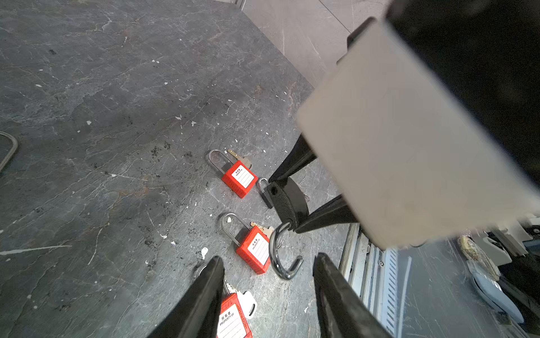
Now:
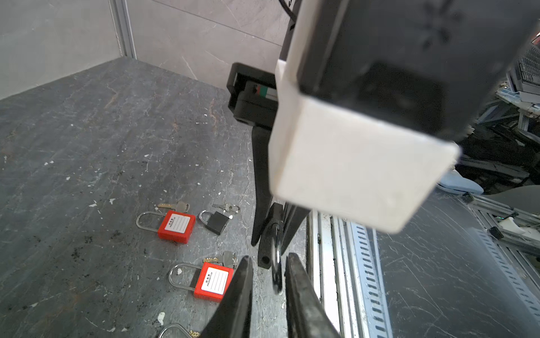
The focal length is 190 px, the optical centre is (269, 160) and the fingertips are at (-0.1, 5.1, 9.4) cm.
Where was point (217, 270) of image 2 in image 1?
[264, 240]
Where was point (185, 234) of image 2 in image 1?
[245, 190]
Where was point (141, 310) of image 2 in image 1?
[190, 234]
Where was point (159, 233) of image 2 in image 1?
[225, 175]
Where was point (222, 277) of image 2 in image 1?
[266, 248]
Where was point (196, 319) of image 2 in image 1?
[231, 273]
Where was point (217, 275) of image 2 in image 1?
[263, 245]
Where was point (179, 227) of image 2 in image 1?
[243, 180]
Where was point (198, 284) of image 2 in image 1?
[246, 243]
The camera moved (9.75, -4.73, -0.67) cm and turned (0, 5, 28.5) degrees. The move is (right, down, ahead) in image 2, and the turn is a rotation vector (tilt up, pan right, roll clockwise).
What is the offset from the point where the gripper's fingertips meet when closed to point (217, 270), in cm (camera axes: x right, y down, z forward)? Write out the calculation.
Match in image 1: (264, 240)
Lens distortion: small
Without the rotation = (264, 240) rotated by (0, -5, -28.5) degrees = (287, 237)
Disparity in x = 287 - 217 = 70 px
Pixels from centre = 287 - 269 = 18 px
Depth = (focal length * move right - pixels from centre * move ahead) / disparity = (190 * 9.75 - 18 * (-0.67)) / 70 = (1852.5 - (-12.06)) / 70 = 1864.56 / 70 = 26.6 cm
Right of the camera: about -7.4 cm
Down from the camera: about 14.5 cm
Offset = (right, down, depth) - fingertips = (-7.4, 14.5, 26.6) - (-0.1, 5.1, 9.4) = (-7.3, 9.4, 17.2) cm
Between the fingers? no
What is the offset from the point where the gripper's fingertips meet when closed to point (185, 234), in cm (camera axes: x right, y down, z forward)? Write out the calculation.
Match in image 1: (245, 190)
Lens distortion: small
Without the rotation = (245, 190) rotated by (0, -5, -28.5) degrees = (246, 202)
Disparity in x = 246 - 185 = 61 px
Pixels from centre = 246 - 269 = -23 px
Depth = (focal length * move right - pixels from centre * move ahead) / disparity = (190 * 9.75 - (-23) * (-0.67)) / 61 = (1852.5 - 15.41) / 61 = 1837.09 / 61 = 30.1 cm
Right of the camera: about -13.3 cm
Down from the camera: about 11.0 cm
Offset = (right, down, depth) - fingertips = (-13.3, 11.0, 30.1) - (-0.1, 5.1, 9.4) = (-13.2, 5.9, 20.7) cm
Between the fingers? no
